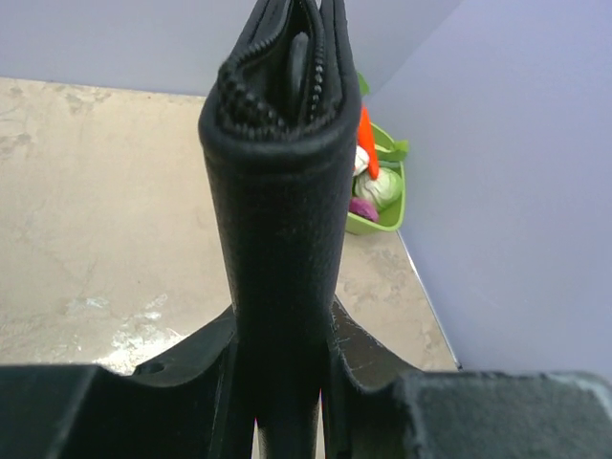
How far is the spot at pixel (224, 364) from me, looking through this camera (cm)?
7.9
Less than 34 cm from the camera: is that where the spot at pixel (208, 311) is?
No.
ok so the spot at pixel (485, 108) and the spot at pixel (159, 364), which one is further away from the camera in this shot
spot at pixel (485, 108)
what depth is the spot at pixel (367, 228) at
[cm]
72.6
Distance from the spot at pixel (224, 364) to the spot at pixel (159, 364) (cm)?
1.3
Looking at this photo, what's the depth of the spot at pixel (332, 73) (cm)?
6.8
